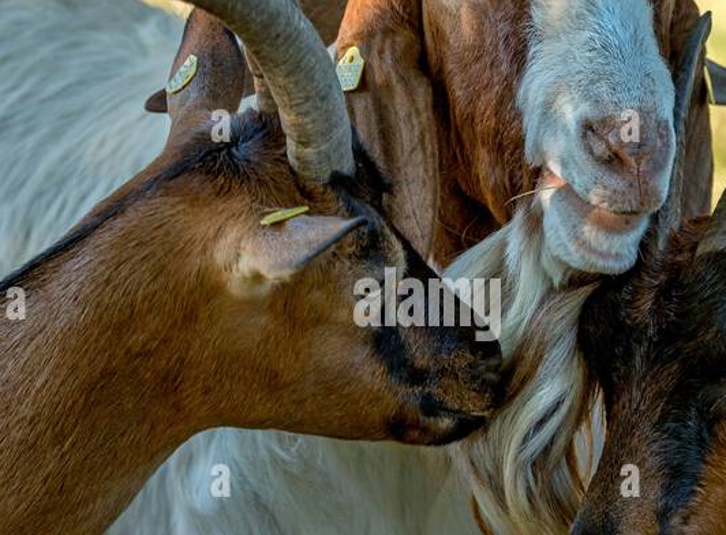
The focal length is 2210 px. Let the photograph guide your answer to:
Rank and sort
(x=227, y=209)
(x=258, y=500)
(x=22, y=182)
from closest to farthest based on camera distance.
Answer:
1. (x=227, y=209)
2. (x=258, y=500)
3. (x=22, y=182)

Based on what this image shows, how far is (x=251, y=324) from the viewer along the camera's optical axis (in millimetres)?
3283

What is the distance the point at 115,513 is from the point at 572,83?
3.19ft

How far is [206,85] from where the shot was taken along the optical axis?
358 cm

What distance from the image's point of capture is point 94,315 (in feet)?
10.8

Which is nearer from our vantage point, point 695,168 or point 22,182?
point 695,168

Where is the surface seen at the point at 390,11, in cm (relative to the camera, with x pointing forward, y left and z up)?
(371, -5, 43)

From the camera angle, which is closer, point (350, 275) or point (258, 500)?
point (350, 275)

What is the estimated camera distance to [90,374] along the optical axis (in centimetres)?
330

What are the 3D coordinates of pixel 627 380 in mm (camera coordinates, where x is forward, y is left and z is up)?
(3483, -418, -178)

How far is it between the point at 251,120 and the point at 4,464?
0.64 metres

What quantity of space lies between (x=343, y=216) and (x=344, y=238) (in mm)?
40

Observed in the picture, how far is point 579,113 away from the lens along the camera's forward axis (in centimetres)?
334

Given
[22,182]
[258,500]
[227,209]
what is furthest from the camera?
[22,182]

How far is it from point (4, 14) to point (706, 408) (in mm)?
2443

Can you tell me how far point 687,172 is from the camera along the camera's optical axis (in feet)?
12.5

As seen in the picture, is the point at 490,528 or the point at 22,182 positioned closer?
the point at 490,528

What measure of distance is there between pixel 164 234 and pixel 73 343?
21 centimetres

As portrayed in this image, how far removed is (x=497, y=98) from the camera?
3.49 m

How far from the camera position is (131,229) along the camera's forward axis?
3.29 meters

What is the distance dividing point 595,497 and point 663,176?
52cm

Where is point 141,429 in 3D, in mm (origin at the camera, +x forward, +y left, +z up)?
(3359, 337, -246)

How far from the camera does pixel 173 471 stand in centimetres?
414
